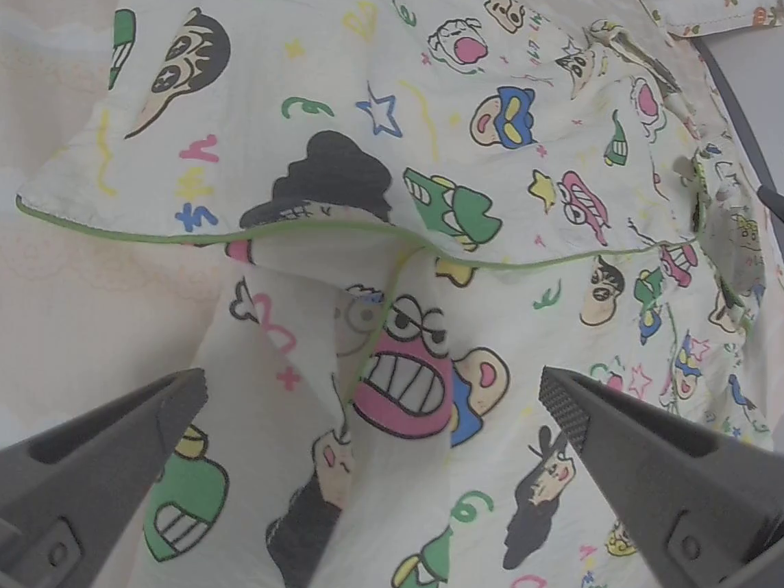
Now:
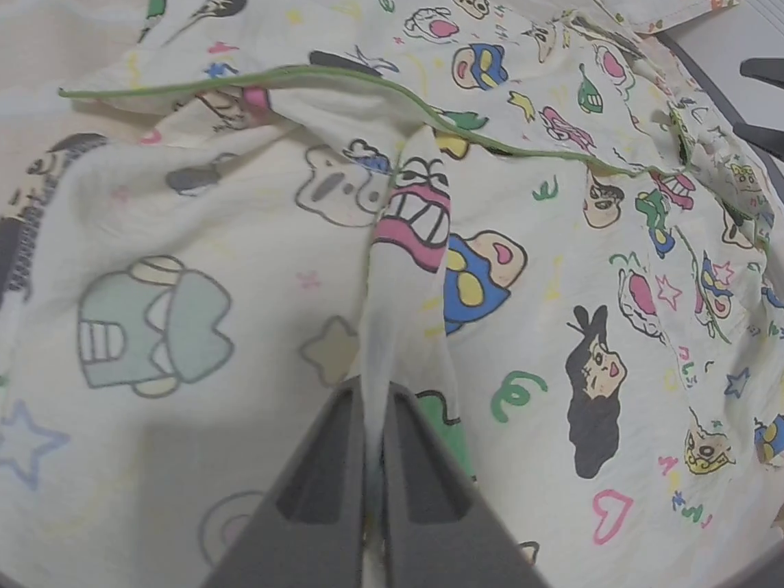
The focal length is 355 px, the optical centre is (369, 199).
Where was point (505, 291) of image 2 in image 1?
[479, 420]
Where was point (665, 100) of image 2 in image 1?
[692, 145]
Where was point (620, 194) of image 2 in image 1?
[621, 283]
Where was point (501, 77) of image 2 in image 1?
[526, 129]
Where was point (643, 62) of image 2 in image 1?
[678, 97]
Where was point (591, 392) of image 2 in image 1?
[536, 499]
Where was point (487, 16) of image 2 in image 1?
[520, 30]
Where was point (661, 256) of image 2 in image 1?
[643, 342]
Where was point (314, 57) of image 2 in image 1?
[311, 148]
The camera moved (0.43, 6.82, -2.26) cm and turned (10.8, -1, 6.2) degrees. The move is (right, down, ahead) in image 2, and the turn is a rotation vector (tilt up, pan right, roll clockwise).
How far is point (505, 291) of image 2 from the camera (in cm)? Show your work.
Match in image 1: (479, 420)
Lens distortion: too large to triangulate
Estimated depth ≈ 12.4 cm
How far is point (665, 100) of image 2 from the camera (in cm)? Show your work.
Match in image 1: (692, 145)
Lens distortion: too large to triangulate
Estimated depth ≈ 29.6 cm
